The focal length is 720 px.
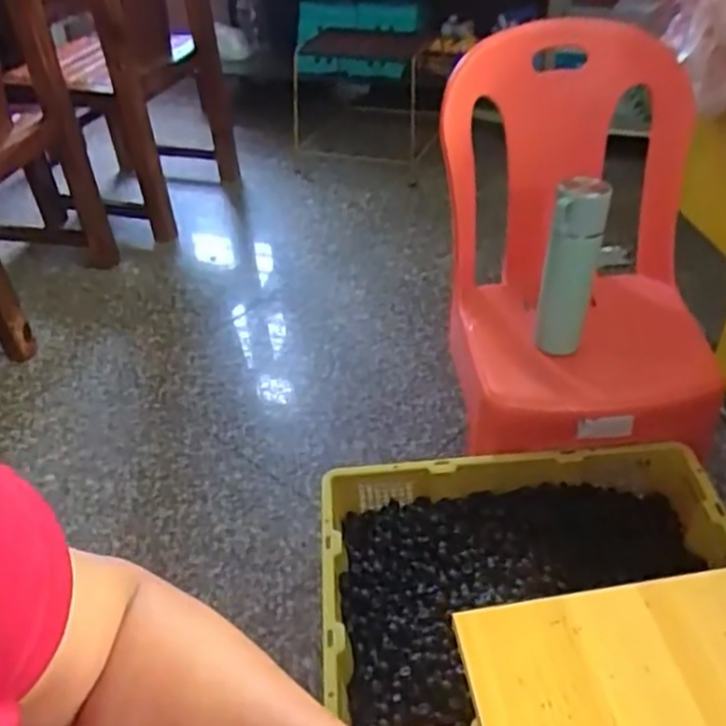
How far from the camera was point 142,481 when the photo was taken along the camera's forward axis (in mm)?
1263

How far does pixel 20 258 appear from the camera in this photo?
187.1 cm

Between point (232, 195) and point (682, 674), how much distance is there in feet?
5.688

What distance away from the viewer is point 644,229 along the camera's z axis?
1085 millimetres

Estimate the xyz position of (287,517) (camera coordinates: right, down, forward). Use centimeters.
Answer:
(-12.4, 25.5, 119.0)

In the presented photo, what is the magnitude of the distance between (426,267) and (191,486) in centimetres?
79.1

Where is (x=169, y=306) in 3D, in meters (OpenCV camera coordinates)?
(-0.447, -0.130, 1.668)

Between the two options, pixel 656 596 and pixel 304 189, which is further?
pixel 304 189

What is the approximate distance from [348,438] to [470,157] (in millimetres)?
531

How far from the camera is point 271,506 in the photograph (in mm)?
1210

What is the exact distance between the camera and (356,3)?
210.8 cm

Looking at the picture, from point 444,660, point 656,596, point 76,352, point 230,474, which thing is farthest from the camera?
point 76,352

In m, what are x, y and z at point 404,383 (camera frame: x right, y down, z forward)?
(0.081, 0.039, 1.400)

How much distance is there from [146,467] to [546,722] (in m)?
1.015

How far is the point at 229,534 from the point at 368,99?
162.0cm

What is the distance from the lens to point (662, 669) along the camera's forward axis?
41.3 centimetres

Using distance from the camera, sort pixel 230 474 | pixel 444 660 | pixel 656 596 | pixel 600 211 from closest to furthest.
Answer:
pixel 656 596 < pixel 444 660 < pixel 600 211 < pixel 230 474

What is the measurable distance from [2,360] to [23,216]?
2.505 feet

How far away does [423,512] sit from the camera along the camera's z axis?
916 millimetres

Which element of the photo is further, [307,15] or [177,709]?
[307,15]

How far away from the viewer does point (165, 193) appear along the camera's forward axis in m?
1.954

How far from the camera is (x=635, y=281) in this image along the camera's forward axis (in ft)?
3.486

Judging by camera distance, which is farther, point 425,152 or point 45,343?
point 425,152
